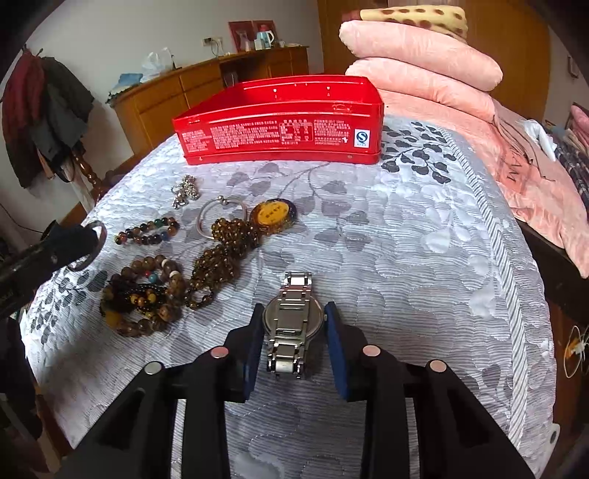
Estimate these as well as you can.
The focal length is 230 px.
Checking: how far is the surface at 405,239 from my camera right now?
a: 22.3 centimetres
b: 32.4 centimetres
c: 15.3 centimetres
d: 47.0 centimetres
c: 15.3 centimetres

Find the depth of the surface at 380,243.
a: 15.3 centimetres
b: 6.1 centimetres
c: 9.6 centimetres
a: 15.3 centimetres

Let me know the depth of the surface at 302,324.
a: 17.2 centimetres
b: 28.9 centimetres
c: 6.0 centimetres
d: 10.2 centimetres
d: 10.2 centimetres

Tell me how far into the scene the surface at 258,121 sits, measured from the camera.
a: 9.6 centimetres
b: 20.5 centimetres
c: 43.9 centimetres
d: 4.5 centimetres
b: 20.5 centimetres

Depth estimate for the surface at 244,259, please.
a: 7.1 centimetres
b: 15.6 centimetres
b: 15.6 centimetres

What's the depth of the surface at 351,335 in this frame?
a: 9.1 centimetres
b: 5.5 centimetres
a: 9.1 centimetres

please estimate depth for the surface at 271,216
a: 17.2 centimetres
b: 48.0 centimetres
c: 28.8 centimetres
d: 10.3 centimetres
a: 17.2 centimetres

